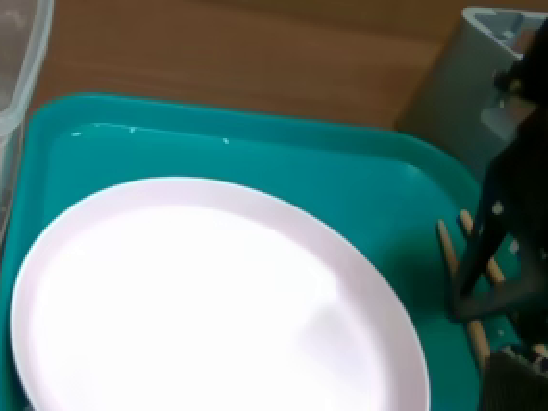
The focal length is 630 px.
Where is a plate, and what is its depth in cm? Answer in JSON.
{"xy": [218, 346], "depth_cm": 28.5}
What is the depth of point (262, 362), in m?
0.283
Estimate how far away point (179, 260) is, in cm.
32.1
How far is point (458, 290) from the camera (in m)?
0.294
